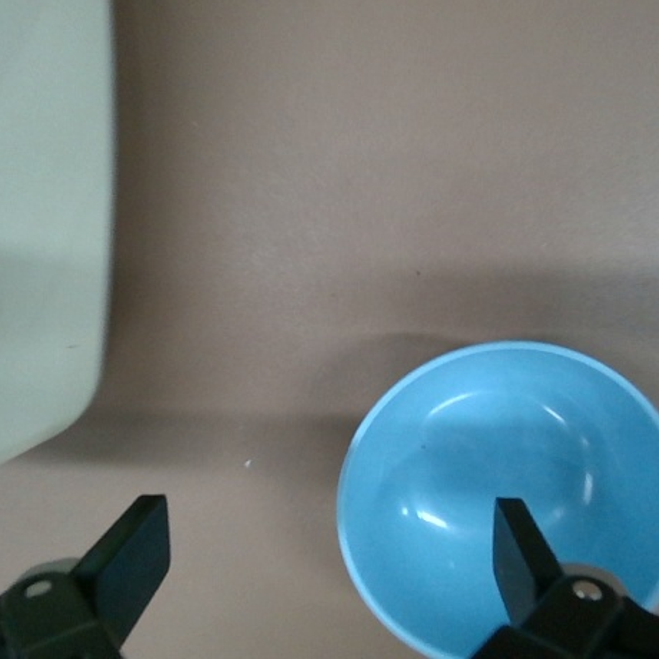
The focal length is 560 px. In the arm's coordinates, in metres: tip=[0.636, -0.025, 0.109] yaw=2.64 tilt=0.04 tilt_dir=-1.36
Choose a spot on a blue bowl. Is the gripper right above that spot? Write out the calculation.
Blue bowl: pixel (530, 421)
Where the gripper would land: (345, 463)
Gap right in the image ≈ 0.084 m
Gap up in the image ≈ 0.009 m
Image right, in the arm's axes = (cos(yaw), sin(yaw)) = (cos(2.64), sin(2.64)) = (-0.877, 0.481)
Image up, in the arm's axes = (-sin(yaw), cos(yaw)) = (-0.481, -0.877)
Move = gap right × image right + gap up × image up = 0.084 × (-0.877, 0.481) + 0.009 × (-0.481, -0.877) = (-0.078, 0.033) m
New position = tip + move = (0.636, -0.025) + (-0.078, 0.033) = (0.558, 0.008) m
Length of the move = √((-0.078)² + 0.033²) = 0.085 m
Lined up (within 0.02 m)? 0.085 ≥ 0.02, so no
